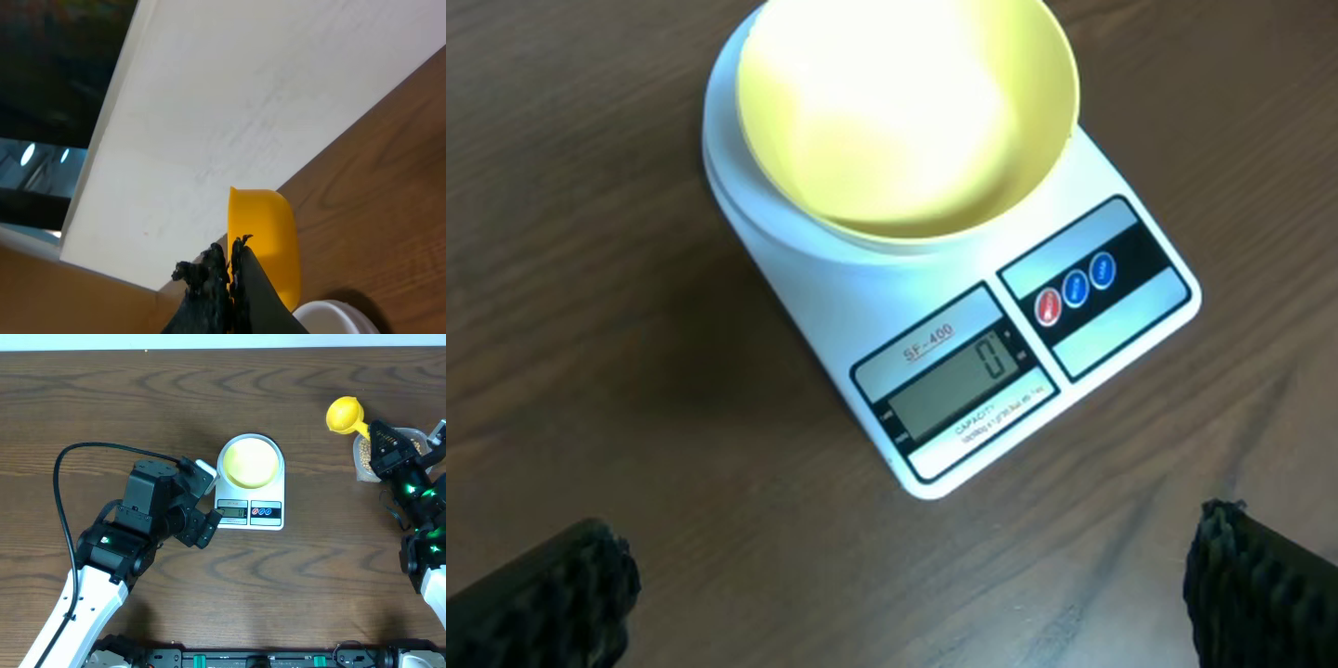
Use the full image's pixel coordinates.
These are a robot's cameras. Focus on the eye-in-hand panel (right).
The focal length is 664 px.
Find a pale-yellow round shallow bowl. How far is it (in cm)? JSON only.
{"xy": [897, 94], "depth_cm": 27.5}
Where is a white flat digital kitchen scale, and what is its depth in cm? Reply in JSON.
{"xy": [805, 287], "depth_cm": 26.9}
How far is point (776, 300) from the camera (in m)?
0.29
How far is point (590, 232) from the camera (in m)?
0.30
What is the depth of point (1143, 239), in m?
0.28
